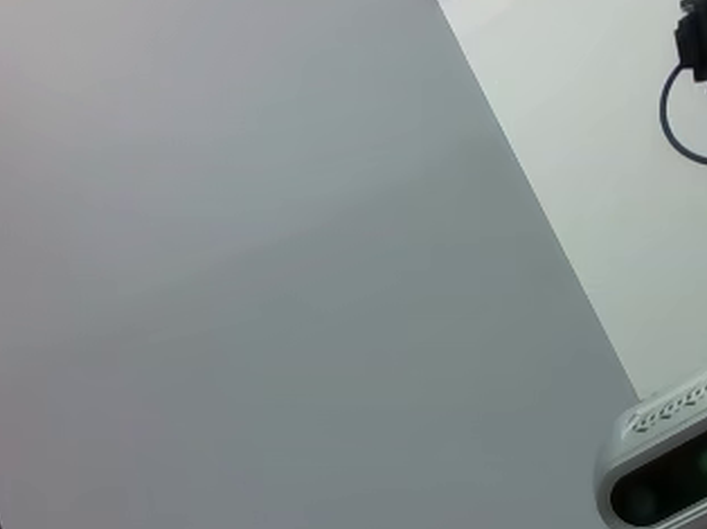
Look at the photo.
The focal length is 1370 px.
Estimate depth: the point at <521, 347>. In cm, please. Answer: 84.9 cm
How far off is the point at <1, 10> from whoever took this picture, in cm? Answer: 102.6 cm
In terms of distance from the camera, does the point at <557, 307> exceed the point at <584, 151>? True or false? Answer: false
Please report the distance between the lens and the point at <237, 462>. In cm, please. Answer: 88.5 cm
